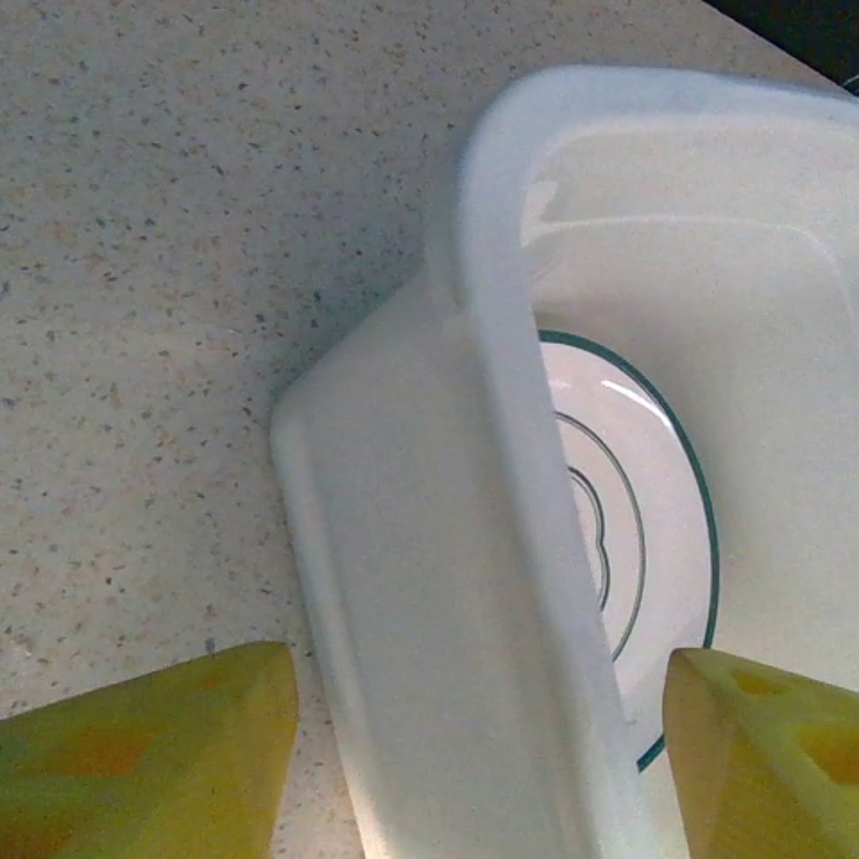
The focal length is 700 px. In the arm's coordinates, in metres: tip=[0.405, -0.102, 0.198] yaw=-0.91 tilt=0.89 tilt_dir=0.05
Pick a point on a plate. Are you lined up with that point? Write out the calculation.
Plate: at (634, 469)
Going straight down, the gripper lands at: (178, 618)
Offset right in the picture ≈ 0.177 m
Offset up in the picture ≈ 0.063 m
Picture right, in the arm's axes = (cos(yaw), sin(yaw)) = (cos(-0.91), sin(-0.91)) = (0.614, -0.790)
Picture up, in the arm's axes = (-sin(yaw), cos(yaw)) = (0.790, 0.614)
Move = offset right · picture right + offset up · picture up = 0.177 · (0.614, -0.790) + 0.063 · (0.790, 0.614) = (0.158, -0.101) m
New position = tip + move = (0.405, -0.102) + (0.158, -0.101) = (0.563, -0.203) m
Distance to move = √(0.158² + (-0.101)²) = 0.188 m
Lined up (within 0.02 m)? 0.188 ≥ 0.02, so no
